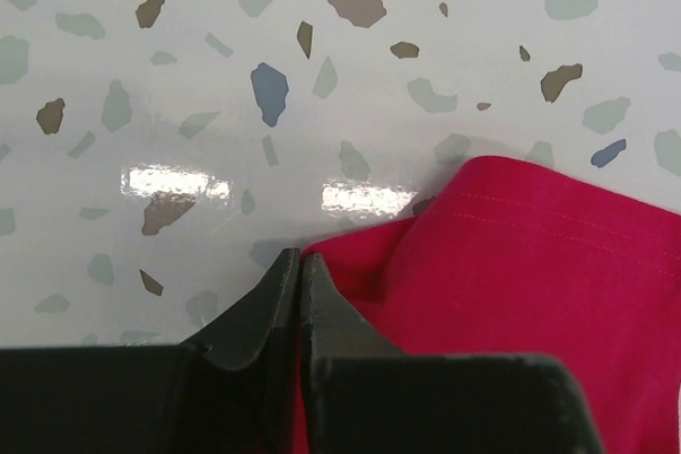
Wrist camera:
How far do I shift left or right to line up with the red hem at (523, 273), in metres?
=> Right: 0.077 m.
